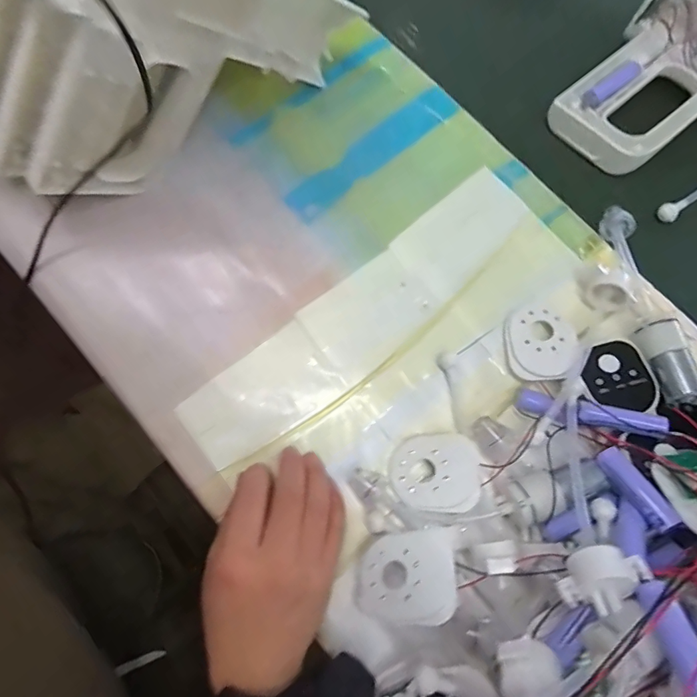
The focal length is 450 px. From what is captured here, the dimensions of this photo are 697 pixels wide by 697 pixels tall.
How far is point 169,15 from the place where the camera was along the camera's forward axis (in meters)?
0.258

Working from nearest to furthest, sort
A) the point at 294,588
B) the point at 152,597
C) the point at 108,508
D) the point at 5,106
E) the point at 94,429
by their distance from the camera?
1. the point at 294,588
2. the point at 5,106
3. the point at 152,597
4. the point at 108,508
5. the point at 94,429

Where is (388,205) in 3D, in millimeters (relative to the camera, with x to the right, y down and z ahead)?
(31, -111, 354)

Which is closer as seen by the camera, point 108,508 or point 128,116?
point 128,116

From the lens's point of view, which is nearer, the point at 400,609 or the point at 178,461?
the point at 400,609

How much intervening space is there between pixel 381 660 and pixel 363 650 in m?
0.012

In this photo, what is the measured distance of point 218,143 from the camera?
1.160 ft

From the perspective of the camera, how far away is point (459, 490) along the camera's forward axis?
11.16 inches

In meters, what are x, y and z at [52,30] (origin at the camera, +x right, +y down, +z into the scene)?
(-0.160, -0.172, 0.245)

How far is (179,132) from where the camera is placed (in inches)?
12.84

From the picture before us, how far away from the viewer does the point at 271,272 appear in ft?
1.116

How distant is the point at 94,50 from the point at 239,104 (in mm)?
123

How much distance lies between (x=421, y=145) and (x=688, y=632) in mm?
345

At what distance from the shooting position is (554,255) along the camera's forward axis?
13.45 inches

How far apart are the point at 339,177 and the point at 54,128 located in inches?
7.52

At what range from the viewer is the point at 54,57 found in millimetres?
252

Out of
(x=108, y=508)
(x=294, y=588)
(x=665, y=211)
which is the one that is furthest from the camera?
(x=108, y=508)

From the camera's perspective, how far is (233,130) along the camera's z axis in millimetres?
359

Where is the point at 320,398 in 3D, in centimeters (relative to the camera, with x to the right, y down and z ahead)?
(-1.9, 3.5, 31.5)

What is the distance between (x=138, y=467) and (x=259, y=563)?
239mm

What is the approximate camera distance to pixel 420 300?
1.103ft

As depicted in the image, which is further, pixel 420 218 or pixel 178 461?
pixel 420 218

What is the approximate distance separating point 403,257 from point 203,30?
0.630 ft
